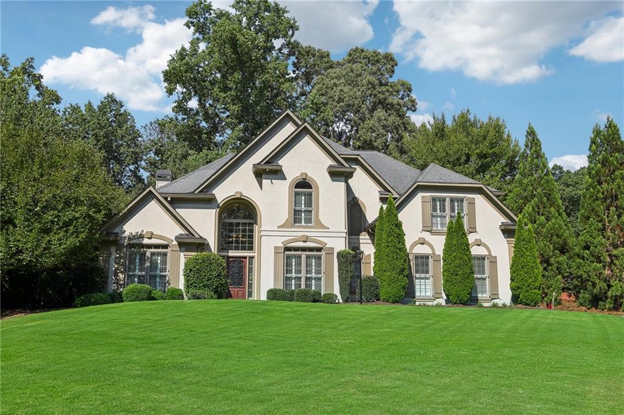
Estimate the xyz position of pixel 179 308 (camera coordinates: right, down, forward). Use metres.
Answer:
(-4.19, 3.18, 16.64)

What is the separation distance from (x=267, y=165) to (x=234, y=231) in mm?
3629

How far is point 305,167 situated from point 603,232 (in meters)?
12.9

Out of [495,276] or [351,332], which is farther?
[495,276]

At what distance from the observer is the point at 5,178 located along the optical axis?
1795 cm

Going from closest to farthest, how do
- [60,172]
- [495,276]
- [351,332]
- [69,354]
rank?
1. [69,354]
2. [351,332]
3. [60,172]
4. [495,276]

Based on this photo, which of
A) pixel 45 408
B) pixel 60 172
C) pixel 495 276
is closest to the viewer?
pixel 45 408

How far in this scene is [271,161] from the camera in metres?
23.0

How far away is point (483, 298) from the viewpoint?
2330 centimetres

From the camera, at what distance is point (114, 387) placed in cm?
795

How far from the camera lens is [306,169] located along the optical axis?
23031 mm

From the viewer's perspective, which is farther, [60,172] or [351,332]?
[60,172]

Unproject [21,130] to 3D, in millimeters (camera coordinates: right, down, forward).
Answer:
(-10856, -2871, 19672)

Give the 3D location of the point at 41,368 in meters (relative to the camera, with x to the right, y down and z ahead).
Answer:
(-4.72, 2.80, 9.16)

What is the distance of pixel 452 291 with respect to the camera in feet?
73.0

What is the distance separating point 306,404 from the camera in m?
7.25

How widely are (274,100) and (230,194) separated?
55.9ft

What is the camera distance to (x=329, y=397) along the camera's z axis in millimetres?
7637

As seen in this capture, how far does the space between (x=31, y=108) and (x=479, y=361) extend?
108 ft

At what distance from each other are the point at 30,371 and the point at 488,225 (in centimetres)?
1976

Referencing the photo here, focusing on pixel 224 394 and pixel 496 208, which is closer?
pixel 224 394

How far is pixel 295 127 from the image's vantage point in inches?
995

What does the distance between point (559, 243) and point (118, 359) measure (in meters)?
20.2
